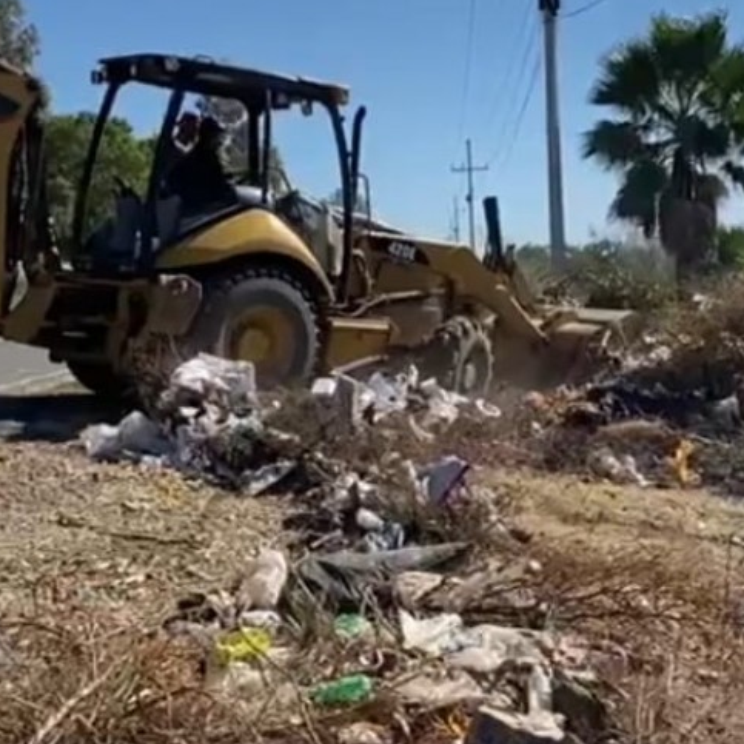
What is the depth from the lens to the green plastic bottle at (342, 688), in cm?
461.7
